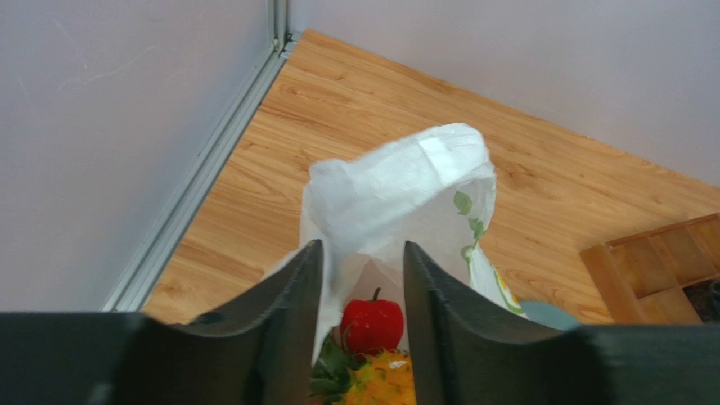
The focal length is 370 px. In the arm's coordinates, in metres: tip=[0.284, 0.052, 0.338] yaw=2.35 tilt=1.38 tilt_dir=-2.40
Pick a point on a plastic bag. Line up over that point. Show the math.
Plastic bag: at (411, 193)
Spot straight below the gripper: (363, 252)
Error right in the image ≈ 0.017 m
Error up in the image ≈ 0.020 m
Image right, in the arm's axes = (cos(yaw), sin(yaw)) = (cos(2.35), sin(2.35)) = (-0.703, 0.711)
Image up, in the arm's axes = (-sin(yaw), cos(yaw)) = (-0.711, -0.703)
Move = error right × image right + error up × image up = 0.017 × (-0.703, 0.711) + 0.020 × (-0.711, -0.703) = (-0.026, -0.002) m
Goal = tip + move = (0.284, 0.052) + (-0.026, -0.002) = (0.258, 0.050) m
Distance to move = √((-0.026)² + (-0.002)²) = 0.026 m
Lined up already (within 0.02 m)? 0.026 ≥ 0.02, so no
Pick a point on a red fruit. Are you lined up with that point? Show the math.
Red fruit: at (373, 324)
Spot straight below the gripper: (363, 252)
Error right in the image ≈ 0.061 m
Error up in the image ≈ 0.020 m (measured parallel to the ground, though from here the point appears below the landing spot)
Image right, in the arm's axes = (cos(yaw), sin(yaw)) = (cos(2.35), sin(2.35)) = (-0.703, 0.711)
Image up, in the arm's axes = (-sin(yaw), cos(yaw)) = (-0.711, -0.703)
Move = error right × image right + error up × image up = 0.061 × (-0.703, 0.711) + 0.020 × (-0.711, -0.703) = (-0.057, 0.029) m
Goal = tip + move = (0.284, 0.052) + (-0.057, 0.029) = (0.227, 0.081) m
Distance to move = √((-0.057)² + 0.029²) = 0.064 m
Lined up (within 0.02 m)? 0.064 ≥ 0.02, so no
